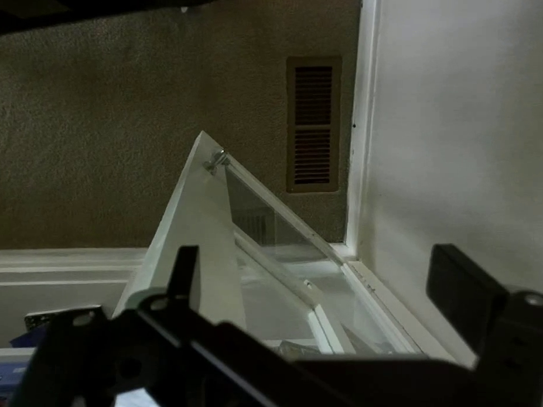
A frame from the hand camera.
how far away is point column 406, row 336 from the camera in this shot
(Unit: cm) Roughly 81.3 centimetres.
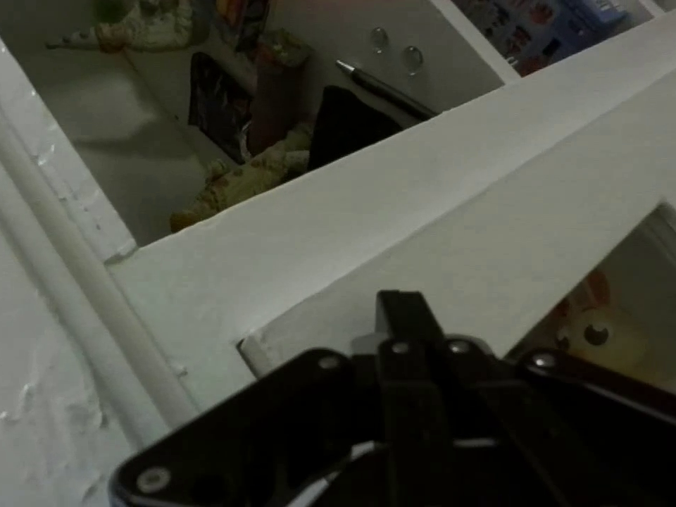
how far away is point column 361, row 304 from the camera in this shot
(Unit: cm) Roughly 17.6 centimetres.
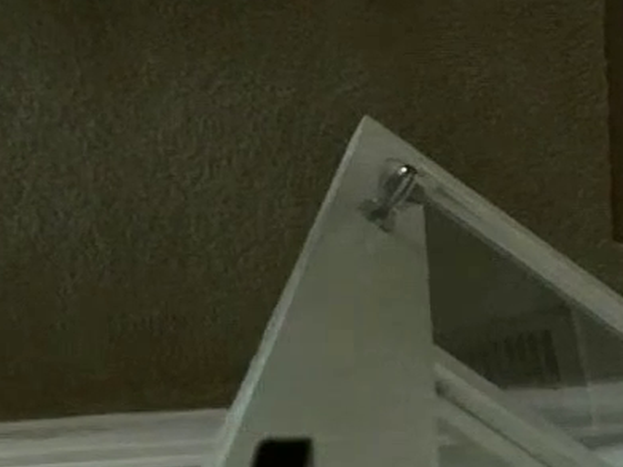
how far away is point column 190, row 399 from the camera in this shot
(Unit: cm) Roughly 121.1 centimetres.
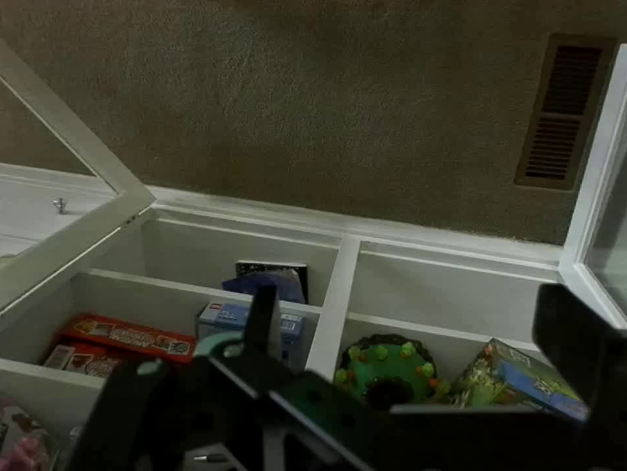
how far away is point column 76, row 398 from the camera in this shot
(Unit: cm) Roughly 70.1 centimetres.
